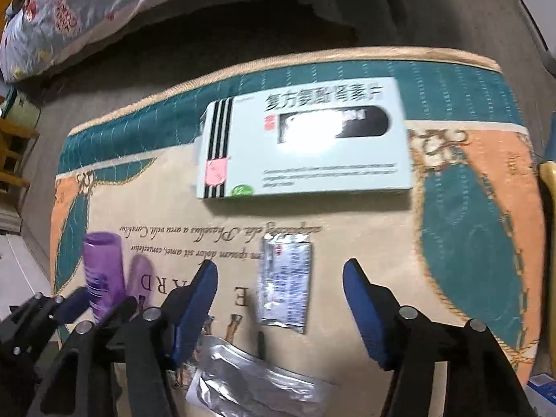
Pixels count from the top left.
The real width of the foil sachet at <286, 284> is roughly 3.2cm.
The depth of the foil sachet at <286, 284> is 13.9cm.
